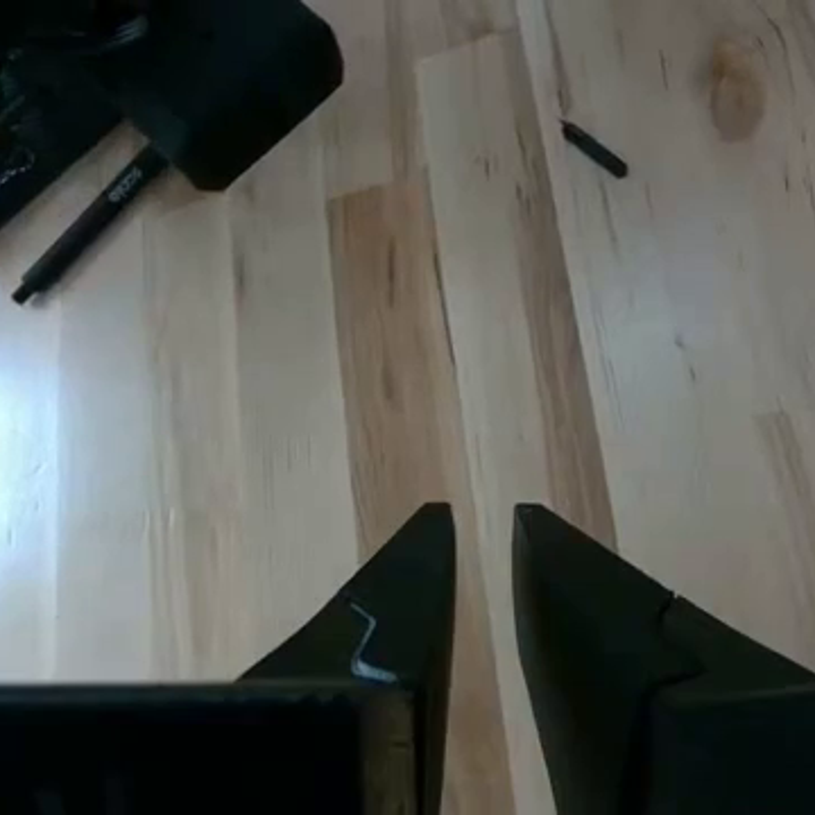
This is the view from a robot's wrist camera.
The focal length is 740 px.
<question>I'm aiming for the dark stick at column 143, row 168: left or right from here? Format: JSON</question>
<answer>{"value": "left"}</answer>
